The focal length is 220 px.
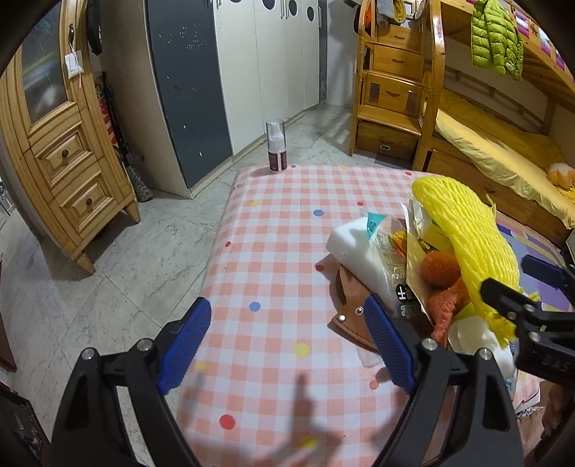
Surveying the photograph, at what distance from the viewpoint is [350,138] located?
49.39 inches

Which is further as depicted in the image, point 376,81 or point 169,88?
point 376,81

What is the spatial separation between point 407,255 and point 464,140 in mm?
1221

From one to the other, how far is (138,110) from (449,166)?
168.8 centimetres

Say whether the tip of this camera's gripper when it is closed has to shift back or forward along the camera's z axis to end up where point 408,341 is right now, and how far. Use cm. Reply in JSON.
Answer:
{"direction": "back", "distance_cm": 6.0}

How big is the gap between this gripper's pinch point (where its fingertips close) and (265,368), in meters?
0.09

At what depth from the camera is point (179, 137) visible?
830 millimetres

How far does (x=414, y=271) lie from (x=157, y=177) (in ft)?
4.09

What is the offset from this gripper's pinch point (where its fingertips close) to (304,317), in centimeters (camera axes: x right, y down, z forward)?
(1.7, 3.9, 8.0)

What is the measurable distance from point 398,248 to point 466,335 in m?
0.11

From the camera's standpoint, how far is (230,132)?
1129 millimetres

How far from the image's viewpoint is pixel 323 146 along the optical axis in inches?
55.74

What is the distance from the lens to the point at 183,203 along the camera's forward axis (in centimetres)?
104.7

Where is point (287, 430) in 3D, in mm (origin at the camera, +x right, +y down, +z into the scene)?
(0, 158, 137)

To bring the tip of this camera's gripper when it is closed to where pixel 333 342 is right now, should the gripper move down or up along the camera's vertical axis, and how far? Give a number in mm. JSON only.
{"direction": "down", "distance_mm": 60}

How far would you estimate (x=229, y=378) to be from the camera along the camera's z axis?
6.73 inches

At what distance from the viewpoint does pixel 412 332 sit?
0.246 ft

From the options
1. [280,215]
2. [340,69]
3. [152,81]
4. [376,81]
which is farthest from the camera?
[340,69]

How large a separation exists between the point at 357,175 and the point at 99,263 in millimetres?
1151

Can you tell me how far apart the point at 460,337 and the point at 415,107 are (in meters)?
1.60

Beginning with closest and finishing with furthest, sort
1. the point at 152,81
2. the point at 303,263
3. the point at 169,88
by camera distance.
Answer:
the point at 303,263 → the point at 152,81 → the point at 169,88

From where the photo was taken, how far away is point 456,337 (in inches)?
4.96

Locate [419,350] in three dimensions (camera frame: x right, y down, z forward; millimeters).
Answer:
(50, 41, 65)

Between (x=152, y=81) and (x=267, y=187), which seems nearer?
(x=267, y=187)

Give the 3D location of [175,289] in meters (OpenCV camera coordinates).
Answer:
(-0.406, 0.169, 0.725)

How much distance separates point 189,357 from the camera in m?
0.08

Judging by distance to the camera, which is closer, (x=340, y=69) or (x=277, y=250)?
(x=277, y=250)
